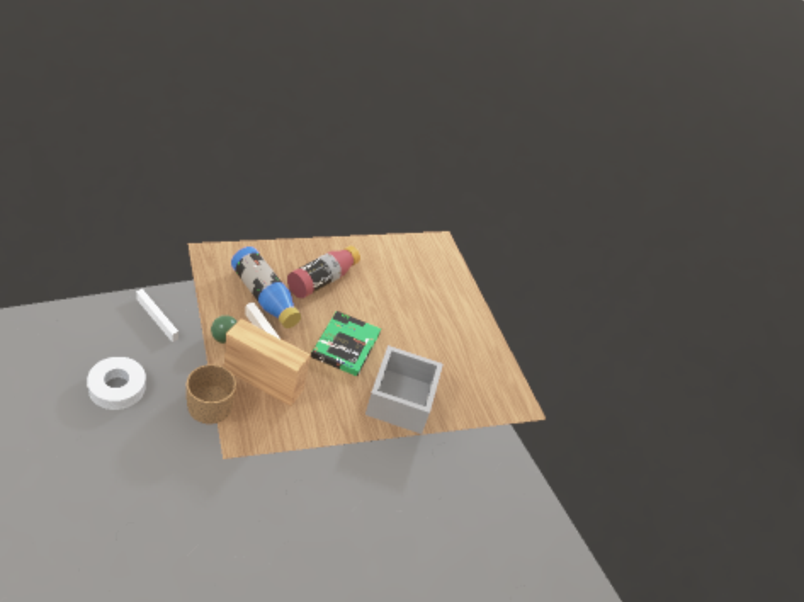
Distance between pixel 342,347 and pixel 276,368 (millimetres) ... 136
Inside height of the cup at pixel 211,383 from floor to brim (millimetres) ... 38
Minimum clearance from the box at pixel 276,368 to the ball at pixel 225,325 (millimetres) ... 13
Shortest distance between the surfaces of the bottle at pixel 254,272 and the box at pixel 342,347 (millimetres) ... 38
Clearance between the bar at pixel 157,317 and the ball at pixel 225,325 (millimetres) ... 44
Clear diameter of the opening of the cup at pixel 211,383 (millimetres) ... 57
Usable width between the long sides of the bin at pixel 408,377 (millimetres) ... 65
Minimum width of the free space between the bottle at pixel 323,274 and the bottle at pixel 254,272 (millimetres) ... 17
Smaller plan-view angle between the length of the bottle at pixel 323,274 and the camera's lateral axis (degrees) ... 48
